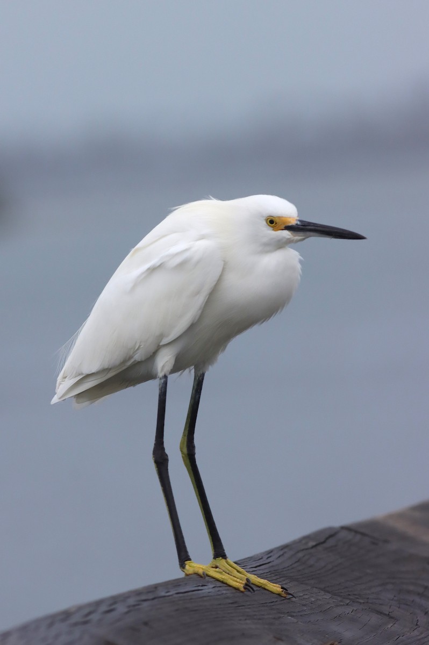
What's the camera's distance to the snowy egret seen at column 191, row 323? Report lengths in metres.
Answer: Approximately 1.118 m.
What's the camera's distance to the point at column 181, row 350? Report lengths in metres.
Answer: Approximately 1.148 m.
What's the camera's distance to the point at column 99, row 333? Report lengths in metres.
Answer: Approximately 1.164 m.
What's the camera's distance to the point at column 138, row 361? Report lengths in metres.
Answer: Approximately 1.163 m.
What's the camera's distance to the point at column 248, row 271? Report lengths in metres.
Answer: Approximately 1.116 m.
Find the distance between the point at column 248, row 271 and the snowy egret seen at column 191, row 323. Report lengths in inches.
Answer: Straight line: 2.9 in.
